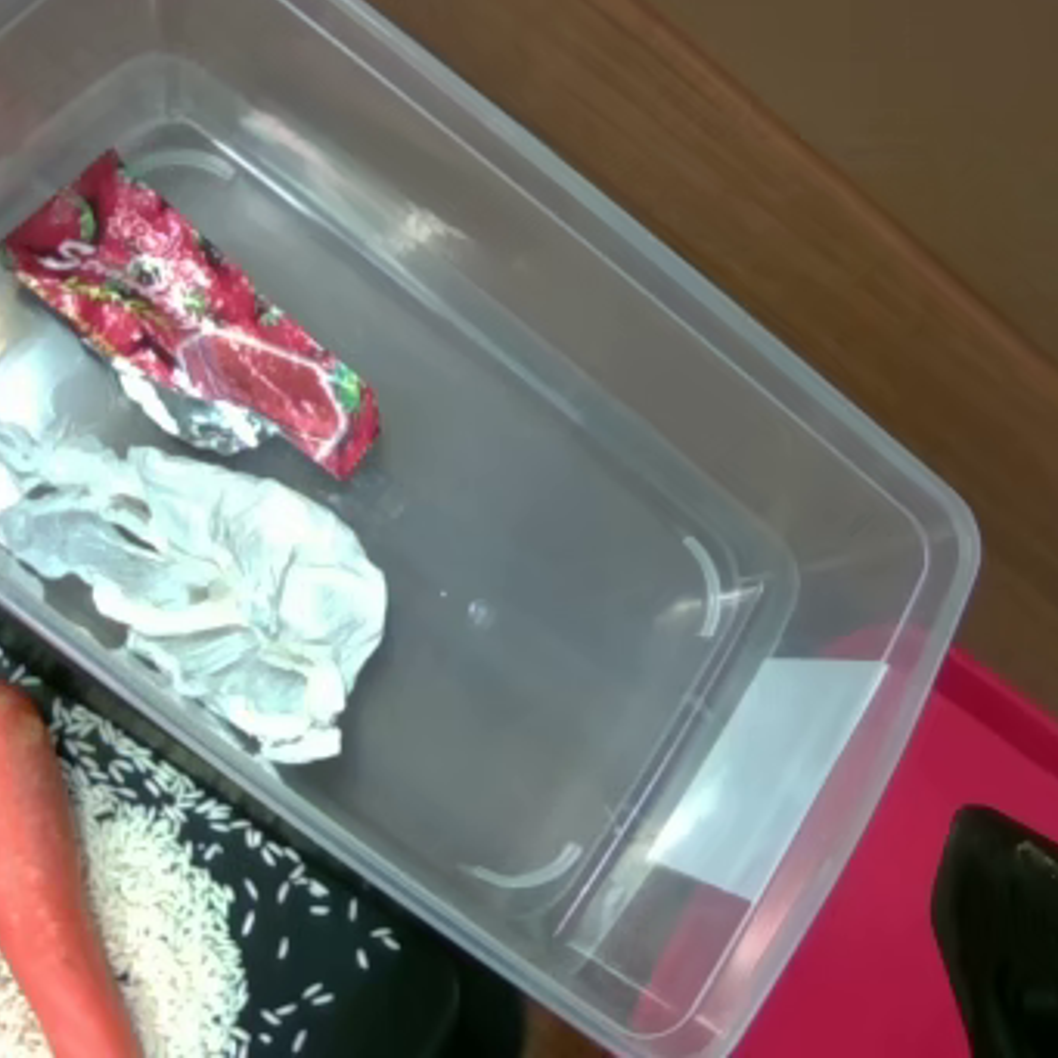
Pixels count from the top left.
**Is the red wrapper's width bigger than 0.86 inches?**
yes

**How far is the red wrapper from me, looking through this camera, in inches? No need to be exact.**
14 inches

